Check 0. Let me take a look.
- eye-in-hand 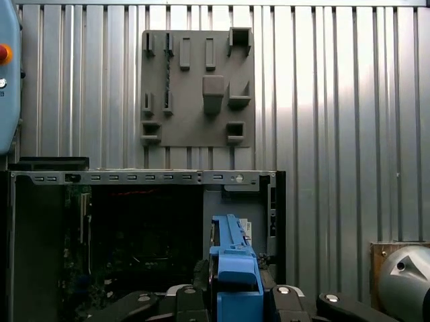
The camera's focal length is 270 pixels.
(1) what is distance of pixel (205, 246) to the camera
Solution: 0.333 m
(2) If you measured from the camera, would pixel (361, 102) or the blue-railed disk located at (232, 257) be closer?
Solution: the blue-railed disk located at (232, 257)
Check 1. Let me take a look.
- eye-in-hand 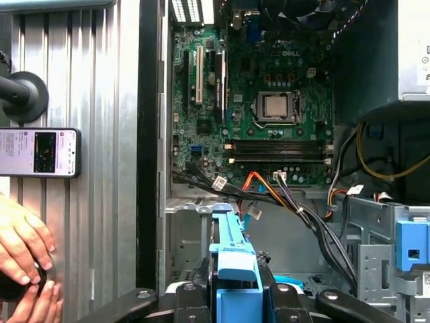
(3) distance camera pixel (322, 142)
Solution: 0.394 m
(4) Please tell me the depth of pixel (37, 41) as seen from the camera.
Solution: 0.433 m
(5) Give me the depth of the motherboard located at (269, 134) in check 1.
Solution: 0.406 m
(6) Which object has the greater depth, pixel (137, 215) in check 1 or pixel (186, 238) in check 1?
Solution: pixel (186, 238) in check 1
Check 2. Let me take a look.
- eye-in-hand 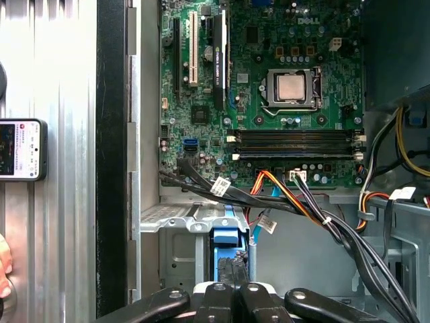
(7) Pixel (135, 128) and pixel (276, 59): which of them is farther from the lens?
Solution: pixel (276, 59)
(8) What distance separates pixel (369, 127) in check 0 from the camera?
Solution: 0.498 m
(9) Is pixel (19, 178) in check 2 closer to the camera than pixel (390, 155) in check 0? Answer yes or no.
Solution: yes
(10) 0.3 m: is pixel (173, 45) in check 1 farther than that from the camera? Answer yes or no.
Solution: yes
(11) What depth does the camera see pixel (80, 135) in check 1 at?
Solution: 0.422 m
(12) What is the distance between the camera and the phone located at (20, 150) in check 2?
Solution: 0.331 m
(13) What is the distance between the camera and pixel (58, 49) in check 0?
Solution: 0.492 m
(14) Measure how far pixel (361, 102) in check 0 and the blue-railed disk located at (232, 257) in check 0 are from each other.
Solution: 0.484 m
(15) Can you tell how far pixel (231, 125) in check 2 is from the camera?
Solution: 0.321 m
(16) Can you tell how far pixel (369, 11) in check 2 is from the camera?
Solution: 0.315 m
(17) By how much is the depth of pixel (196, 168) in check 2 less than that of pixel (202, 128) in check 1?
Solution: 0.087 m
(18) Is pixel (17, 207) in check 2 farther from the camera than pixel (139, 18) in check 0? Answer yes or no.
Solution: no
